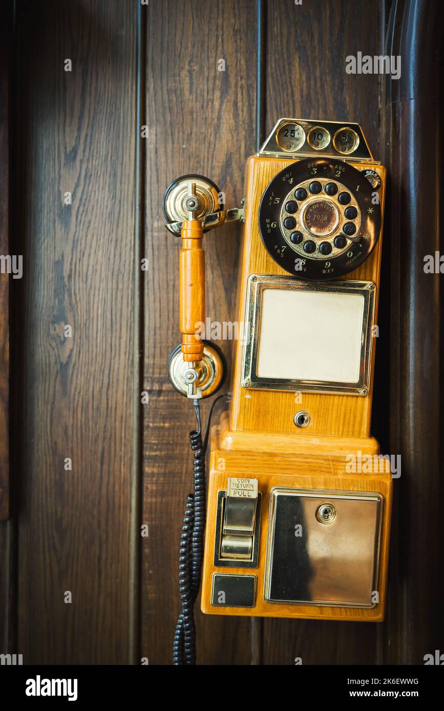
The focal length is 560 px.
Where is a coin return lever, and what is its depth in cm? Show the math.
Location: (239, 519)
Edges: (235, 559), (242, 479)
Span in the image = sqrt((242 - 235)^2 + (559 - 479)^2) = 80 px
Real span: about 7.5 cm
Depth = focal length * real span / span in the image = 560 * 7.5 / 80 = 52.5 cm
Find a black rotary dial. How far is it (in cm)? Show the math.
Location: (320, 218)
Edges: (269, 253), (370, 184)
Span in the image = sqrt((370 - 269)^2 + (253 - 184)^2) = 122 px
Real span: about 11.4 cm
Depth = focal length * real span / span in the image = 560 * 11.4 / 122 = 52.3 cm
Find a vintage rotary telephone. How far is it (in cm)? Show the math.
Location: (288, 387)
Edges: (279, 614), (296, 118)
Span in the image = sqrt((296 - 279)^2 + (614 - 118)^2) = 496 px
Real span: about 47.1 cm
Depth = focal length * real span / span in the image = 560 * 47.1 / 496 = 53.2 cm
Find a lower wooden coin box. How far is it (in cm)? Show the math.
Location: (296, 537)
Edges: (208, 525), (387, 549)
Span in the image = sqrt((387 - 208)^2 + (549 - 525)^2) = 181 px
Real span: about 17.0 cm
Depth = focal length * real span / span in the image = 560 * 17.0 / 181 = 52.6 cm
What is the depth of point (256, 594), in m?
0.54
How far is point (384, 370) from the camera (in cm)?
63.3
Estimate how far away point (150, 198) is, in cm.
65.7
